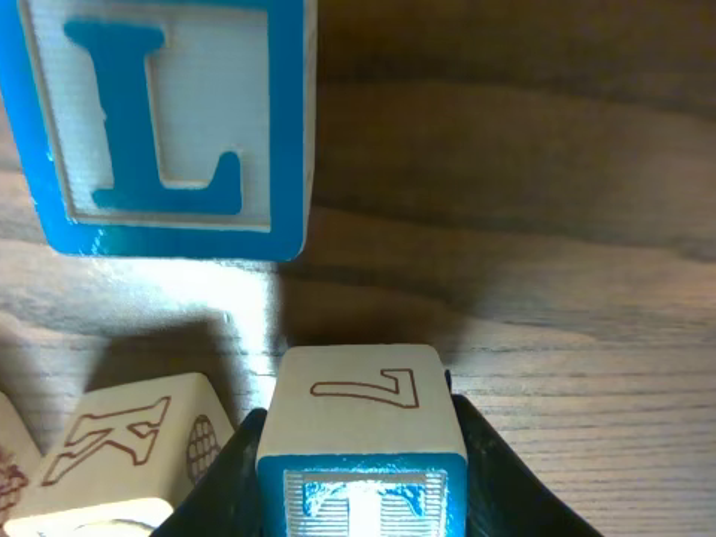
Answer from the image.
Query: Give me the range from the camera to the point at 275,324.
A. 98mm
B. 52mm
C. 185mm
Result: A.
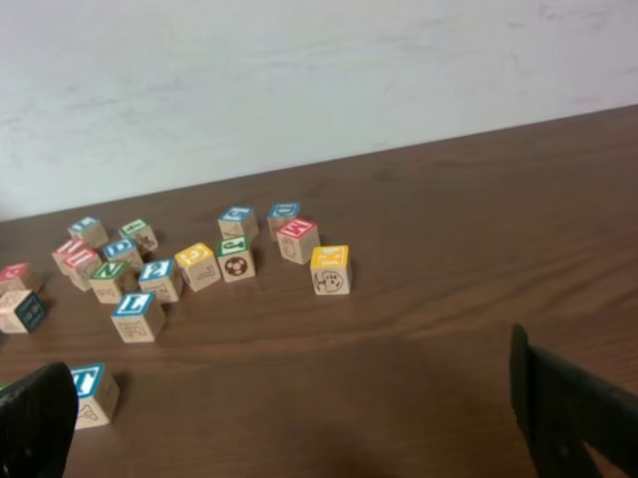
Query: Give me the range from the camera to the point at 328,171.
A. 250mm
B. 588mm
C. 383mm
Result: B.
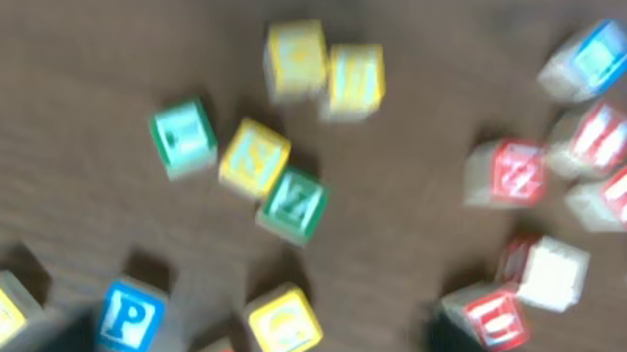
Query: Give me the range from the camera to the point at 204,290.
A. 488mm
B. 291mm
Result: B.
